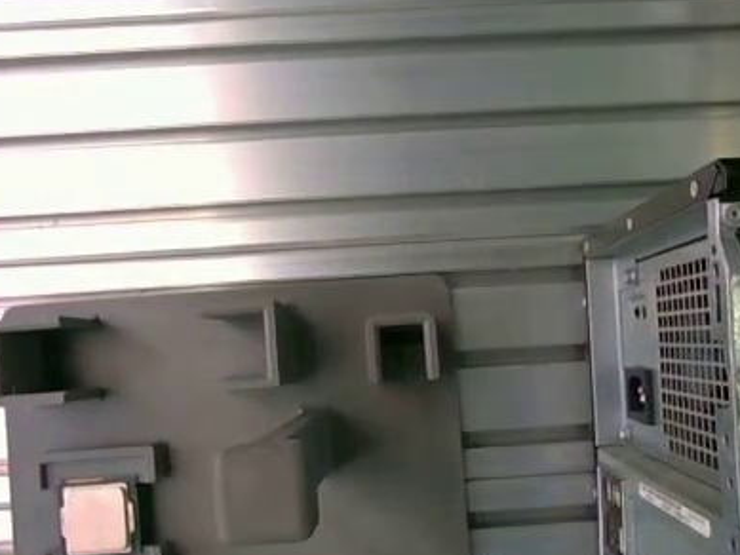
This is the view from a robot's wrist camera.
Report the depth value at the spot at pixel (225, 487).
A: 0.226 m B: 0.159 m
A
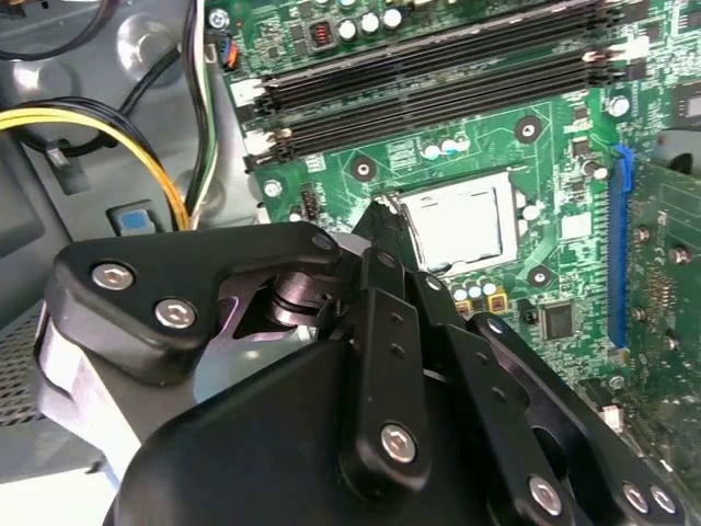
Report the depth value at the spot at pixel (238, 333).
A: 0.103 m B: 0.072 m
A
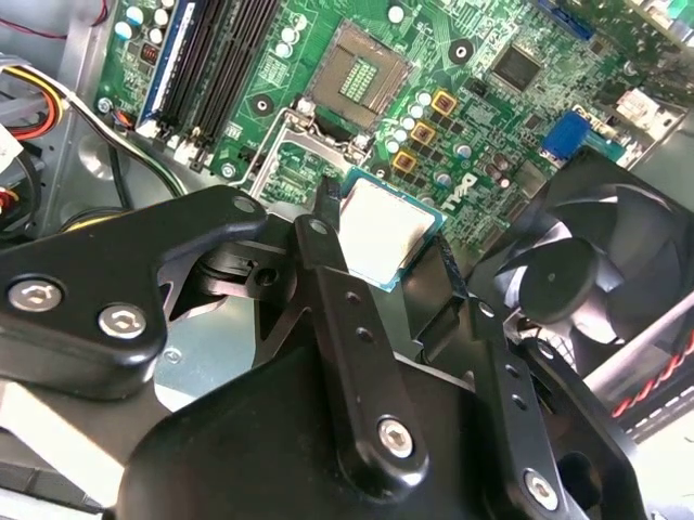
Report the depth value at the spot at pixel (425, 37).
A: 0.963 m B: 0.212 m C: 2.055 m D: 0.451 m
B
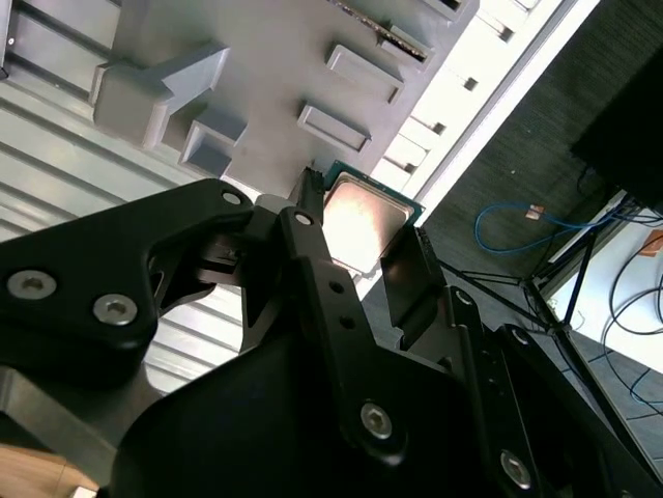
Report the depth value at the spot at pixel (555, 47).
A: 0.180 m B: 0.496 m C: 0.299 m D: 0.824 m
C
